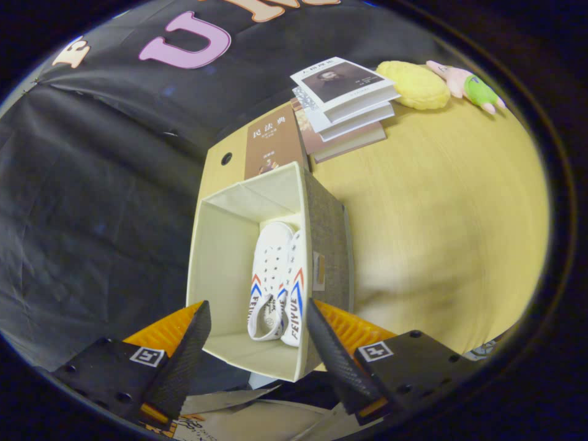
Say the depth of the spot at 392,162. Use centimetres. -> 26.5
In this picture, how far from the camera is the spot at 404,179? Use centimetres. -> 25.1
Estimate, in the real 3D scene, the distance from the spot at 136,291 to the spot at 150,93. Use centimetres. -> 103.7
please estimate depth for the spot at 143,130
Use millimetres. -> 715
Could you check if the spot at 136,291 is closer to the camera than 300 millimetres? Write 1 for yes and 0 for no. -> 0
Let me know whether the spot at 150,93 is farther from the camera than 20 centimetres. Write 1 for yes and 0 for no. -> 1
